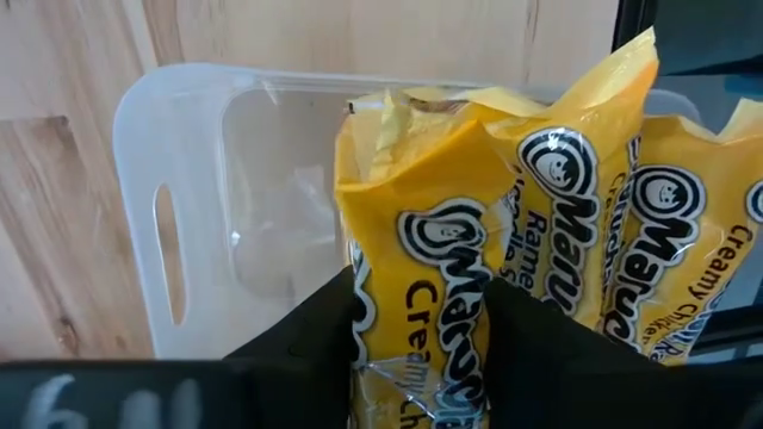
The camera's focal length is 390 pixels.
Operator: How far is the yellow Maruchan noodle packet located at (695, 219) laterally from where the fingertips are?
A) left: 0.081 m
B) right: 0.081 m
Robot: B
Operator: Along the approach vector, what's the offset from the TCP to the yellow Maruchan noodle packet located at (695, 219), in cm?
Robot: 0.9 cm
